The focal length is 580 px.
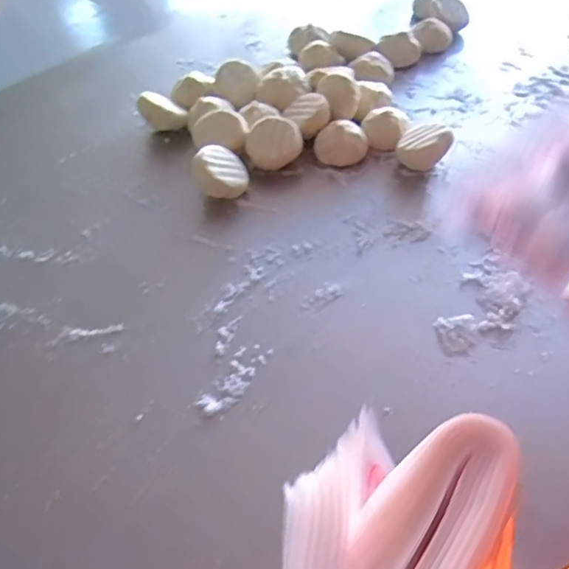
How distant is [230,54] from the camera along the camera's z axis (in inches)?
41.35

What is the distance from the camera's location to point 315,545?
25.4cm

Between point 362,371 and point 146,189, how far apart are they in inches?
16.31

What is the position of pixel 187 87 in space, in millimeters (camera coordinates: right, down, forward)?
(-152, -309, 915)

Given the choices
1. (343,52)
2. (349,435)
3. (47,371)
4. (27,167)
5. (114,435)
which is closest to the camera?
(349,435)

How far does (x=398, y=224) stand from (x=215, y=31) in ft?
1.999

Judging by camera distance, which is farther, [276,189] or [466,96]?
[466,96]

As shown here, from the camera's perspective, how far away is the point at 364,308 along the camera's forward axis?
2.128 ft

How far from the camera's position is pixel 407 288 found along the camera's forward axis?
0.668 metres

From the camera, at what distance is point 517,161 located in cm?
85.3

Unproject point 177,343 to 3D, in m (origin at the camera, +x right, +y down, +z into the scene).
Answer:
(-0.117, 0.064, 0.634)

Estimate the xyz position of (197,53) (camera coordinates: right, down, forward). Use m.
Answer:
(-0.158, -0.419, 1.058)

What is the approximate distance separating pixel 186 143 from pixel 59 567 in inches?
23.58

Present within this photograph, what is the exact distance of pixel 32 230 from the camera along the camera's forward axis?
775mm

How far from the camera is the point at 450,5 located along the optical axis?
1.085m

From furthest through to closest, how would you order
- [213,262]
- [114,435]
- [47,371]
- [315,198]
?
1. [315,198]
2. [213,262]
3. [47,371]
4. [114,435]

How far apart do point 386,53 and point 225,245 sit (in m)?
0.493

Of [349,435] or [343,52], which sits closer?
[349,435]

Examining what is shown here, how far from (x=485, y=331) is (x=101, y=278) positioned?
1.485 feet

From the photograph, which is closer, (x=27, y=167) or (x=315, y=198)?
(x=315, y=198)

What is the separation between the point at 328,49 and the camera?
3.242 ft

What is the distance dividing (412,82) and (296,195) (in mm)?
342

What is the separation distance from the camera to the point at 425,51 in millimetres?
1037
